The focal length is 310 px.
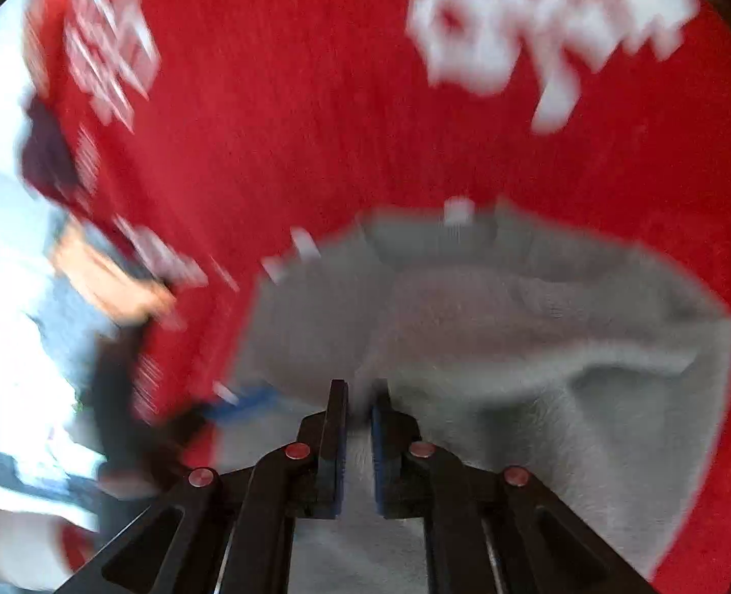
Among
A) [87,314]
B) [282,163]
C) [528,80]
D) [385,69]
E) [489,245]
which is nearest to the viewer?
[528,80]

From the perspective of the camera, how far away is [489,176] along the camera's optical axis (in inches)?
7.95

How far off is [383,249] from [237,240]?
0.847 ft

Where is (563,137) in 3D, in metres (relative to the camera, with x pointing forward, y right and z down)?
(0.148, 0.124, -0.100)

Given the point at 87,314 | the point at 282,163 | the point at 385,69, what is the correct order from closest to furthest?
the point at 385,69, the point at 282,163, the point at 87,314

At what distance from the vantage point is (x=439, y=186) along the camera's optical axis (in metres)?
0.230

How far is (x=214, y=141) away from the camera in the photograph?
27.1 centimetres

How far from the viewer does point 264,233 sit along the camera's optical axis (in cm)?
38.4

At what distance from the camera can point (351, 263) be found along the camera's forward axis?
290mm

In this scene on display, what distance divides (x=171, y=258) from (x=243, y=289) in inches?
11.43

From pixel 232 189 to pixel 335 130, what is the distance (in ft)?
0.574

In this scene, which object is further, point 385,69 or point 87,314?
point 87,314

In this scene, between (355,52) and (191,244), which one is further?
(191,244)

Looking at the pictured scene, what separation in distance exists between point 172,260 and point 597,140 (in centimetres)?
79.9

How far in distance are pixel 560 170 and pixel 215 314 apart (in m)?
0.613

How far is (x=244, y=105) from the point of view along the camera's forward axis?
0.220 meters

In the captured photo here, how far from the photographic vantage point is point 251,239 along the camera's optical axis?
1.343 feet

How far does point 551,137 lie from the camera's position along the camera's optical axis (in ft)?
0.498

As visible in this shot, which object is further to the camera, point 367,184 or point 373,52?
point 367,184

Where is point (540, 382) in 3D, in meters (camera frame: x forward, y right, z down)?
(0.132, 0.086, 0.041)

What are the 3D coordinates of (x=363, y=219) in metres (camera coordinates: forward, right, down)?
(0.299, -0.002, -0.075)

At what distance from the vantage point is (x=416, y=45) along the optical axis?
13.6cm

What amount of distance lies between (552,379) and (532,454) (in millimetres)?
40
